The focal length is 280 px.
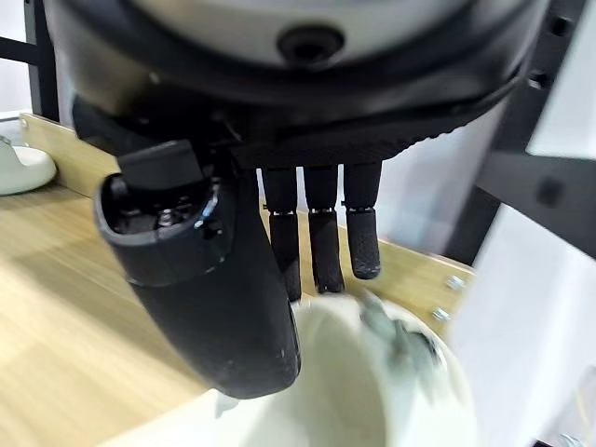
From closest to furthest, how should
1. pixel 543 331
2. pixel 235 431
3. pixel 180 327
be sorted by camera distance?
pixel 180 327
pixel 235 431
pixel 543 331

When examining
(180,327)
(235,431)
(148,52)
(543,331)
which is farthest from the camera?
(543,331)

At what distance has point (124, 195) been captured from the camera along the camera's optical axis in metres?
0.060

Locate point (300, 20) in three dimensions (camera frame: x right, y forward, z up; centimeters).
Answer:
(0.0, 4.0, 3.0)

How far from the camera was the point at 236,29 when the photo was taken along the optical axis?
41mm

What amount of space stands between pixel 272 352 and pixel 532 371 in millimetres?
219

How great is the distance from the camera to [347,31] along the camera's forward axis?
1.62 inches

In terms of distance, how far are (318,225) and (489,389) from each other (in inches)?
7.36

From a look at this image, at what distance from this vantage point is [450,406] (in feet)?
0.376

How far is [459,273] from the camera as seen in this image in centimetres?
22.1

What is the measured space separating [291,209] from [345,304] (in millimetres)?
57

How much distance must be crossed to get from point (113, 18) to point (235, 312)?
0.190 feet

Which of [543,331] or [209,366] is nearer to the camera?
[209,366]

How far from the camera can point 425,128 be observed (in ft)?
0.189

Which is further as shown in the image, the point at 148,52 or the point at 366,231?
the point at 366,231

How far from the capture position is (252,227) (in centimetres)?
6.6

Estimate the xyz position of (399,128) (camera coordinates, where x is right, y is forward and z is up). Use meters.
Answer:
(0.021, 0.058, 0.021)

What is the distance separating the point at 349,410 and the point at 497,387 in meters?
0.156

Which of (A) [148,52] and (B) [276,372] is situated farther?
(B) [276,372]

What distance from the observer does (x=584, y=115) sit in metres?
0.177

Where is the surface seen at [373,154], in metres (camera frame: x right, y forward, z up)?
(0.020, 0.075, 0.021)

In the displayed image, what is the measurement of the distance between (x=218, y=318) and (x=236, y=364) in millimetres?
20

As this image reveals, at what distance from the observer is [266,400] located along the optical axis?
127 mm
